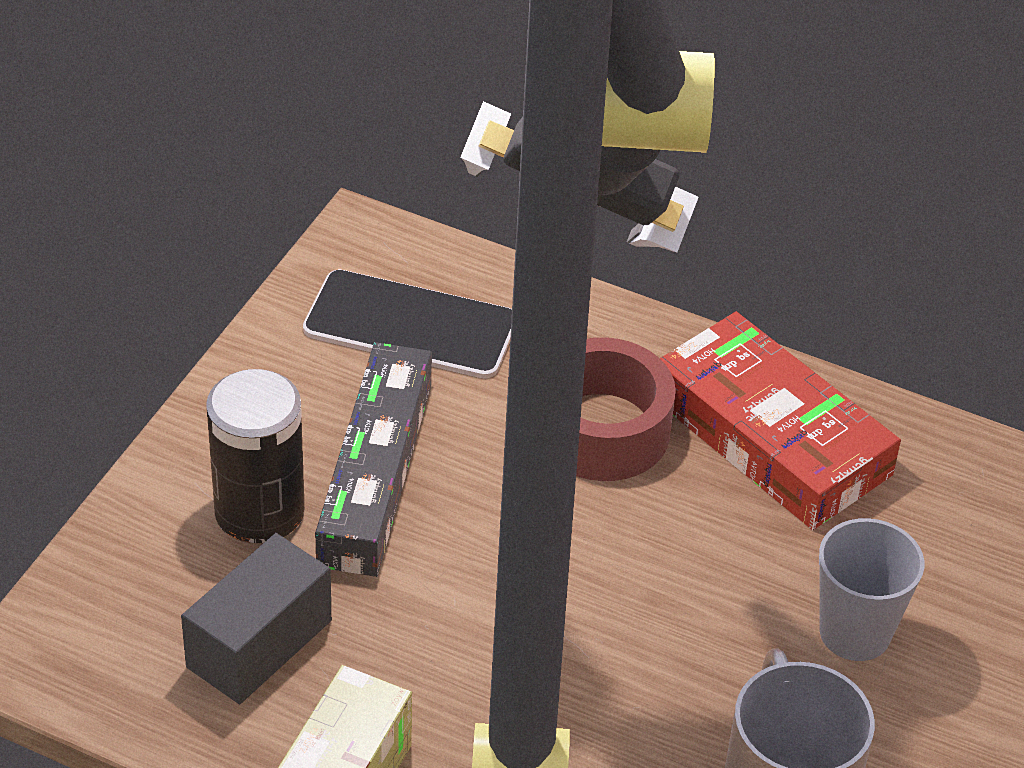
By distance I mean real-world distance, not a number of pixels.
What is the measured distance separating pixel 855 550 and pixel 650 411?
195 mm

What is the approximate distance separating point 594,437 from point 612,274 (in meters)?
1.496

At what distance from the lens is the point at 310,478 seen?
1823 millimetres

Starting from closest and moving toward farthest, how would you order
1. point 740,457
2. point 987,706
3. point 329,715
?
point 329,715 < point 987,706 < point 740,457

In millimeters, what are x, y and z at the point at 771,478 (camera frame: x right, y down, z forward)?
(193, 70, 1815)

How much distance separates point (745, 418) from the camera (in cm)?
182.6

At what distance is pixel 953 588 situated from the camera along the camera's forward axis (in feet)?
5.816

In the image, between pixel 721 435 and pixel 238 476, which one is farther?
pixel 721 435

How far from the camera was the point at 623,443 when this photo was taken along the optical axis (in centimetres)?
180.5

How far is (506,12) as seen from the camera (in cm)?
367.1

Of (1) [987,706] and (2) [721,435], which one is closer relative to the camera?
(1) [987,706]

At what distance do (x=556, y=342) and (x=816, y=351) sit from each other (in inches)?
75.15

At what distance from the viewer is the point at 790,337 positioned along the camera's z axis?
10.533 feet

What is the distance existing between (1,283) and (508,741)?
6.216 ft

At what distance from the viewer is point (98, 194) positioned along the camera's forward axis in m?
3.354

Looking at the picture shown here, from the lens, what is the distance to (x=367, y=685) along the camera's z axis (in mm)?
1615

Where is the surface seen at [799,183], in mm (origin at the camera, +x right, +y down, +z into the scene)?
(404, -281, 3425)
